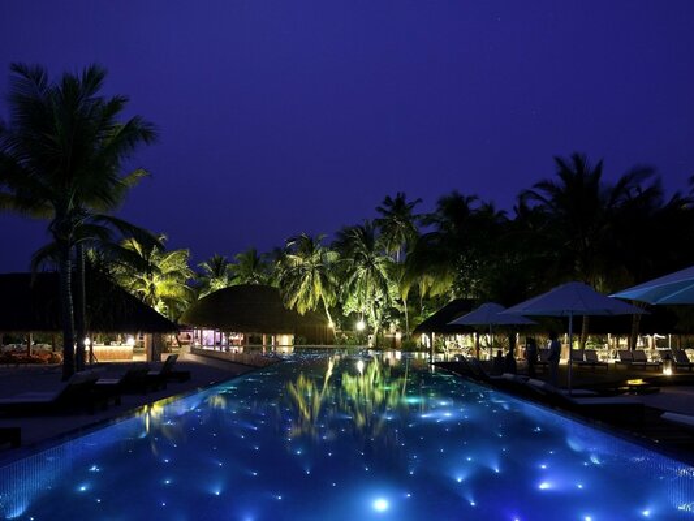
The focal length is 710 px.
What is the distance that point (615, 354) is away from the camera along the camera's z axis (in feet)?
81.6

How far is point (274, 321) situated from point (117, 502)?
30.5 meters

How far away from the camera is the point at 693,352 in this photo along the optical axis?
27.1 m

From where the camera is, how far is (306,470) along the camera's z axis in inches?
245

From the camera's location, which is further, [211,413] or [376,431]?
[211,413]

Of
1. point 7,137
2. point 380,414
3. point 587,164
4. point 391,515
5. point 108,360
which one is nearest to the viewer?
point 391,515

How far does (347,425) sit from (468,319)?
9130 millimetres

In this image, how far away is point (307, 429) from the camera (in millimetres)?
8541

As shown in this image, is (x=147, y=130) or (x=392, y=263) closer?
(x=147, y=130)

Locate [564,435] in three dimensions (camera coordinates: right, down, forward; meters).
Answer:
(2.43, 1.96, 7.93)

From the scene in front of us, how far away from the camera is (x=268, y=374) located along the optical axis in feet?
58.0

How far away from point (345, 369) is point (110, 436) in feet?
40.8

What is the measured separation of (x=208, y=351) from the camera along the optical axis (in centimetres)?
2960

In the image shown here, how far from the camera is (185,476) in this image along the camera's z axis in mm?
6075

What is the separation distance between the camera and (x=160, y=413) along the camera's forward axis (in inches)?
363

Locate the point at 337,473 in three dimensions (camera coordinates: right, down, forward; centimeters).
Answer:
(-8, 184, 618)

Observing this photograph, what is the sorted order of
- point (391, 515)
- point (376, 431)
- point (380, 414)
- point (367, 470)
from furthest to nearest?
point (380, 414), point (376, 431), point (367, 470), point (391, 515)

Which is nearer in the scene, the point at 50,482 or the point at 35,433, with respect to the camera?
the point at 50,482

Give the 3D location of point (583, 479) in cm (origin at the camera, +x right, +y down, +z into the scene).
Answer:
(199, 185, 597)

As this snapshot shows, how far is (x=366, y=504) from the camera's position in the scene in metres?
5.26

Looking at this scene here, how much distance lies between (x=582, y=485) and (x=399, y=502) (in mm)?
1611

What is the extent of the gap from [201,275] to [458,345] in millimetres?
28023

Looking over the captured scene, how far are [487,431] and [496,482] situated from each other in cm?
261
